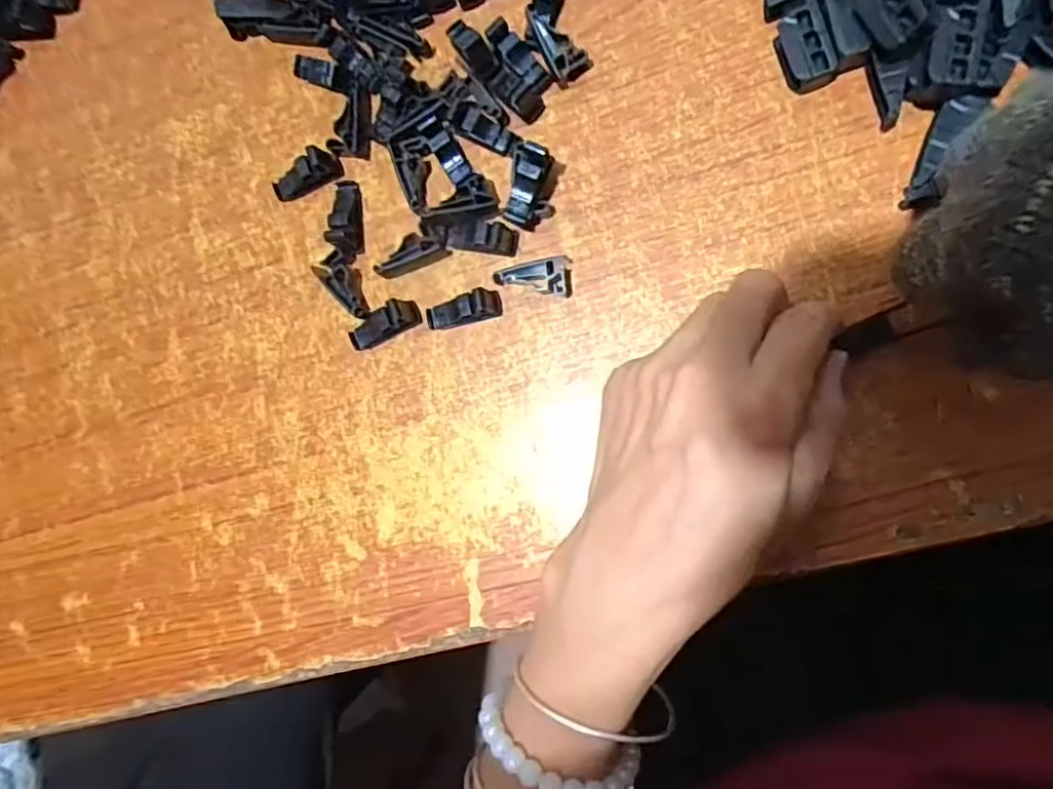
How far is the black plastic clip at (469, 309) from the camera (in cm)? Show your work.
Opposite edges: (426, 318), (501, 299)
True size ≈ 3.1 cm
Size in pixels = √((501 − 426)² + (318 − 299)²) = 77 px
Focal length ≈ 640 px
Depth = focal length × true size ÷ size in pixels = 640 × 3.1 ÷ 77 = 25.8 cm
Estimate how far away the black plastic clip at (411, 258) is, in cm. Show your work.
Opposite edges: (375, 272), (444, 244)
True size ≈ 3.1 cm
Size in pixels = √((444 − 375)² + (272 − 244)²) = 74 px
Depth = focal length × true size ÷ size in pixels = 640 × 3.1 ÷ 74 = 26.8 cm
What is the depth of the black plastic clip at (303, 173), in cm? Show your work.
Opposite edges: (272, 189), (338, 156)
True size ≈ 3.1 cm
Size in pixels = √((338 − 272)² + (189 − 156)²) = 74 px
Depth = focal length × true size ÷ size in pixels = 640 × 3.1 ÷ 74 = 26.8 cm
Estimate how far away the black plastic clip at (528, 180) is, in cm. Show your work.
Opposite edges: (535, 142), (524, 229)
True size ≈ 3.5 cm
Size in pixels = √((535 − 524)² + (229 − 142)²) = 88 px
Depth = focal length × true size ÷ size in pixels = 640 × 3.5 ÷ 88 = 25.5 cm
